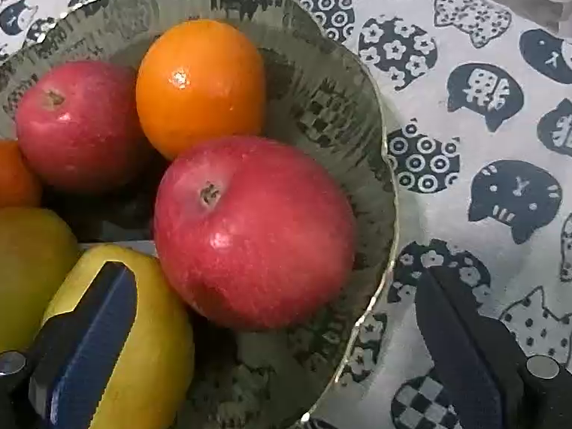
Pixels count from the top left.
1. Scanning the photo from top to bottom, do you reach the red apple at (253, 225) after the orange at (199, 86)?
Yes
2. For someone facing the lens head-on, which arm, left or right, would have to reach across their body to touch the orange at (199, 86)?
Left
